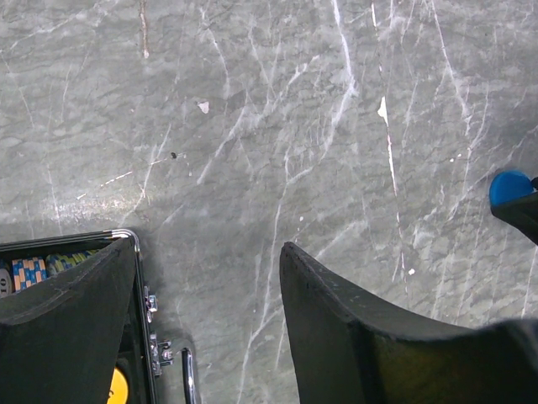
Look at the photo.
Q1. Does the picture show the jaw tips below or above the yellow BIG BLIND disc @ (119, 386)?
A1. above

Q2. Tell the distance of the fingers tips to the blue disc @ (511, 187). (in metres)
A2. 0.382

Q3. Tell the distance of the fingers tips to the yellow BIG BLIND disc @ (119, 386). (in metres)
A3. 0.213

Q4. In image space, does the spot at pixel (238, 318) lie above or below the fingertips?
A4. below

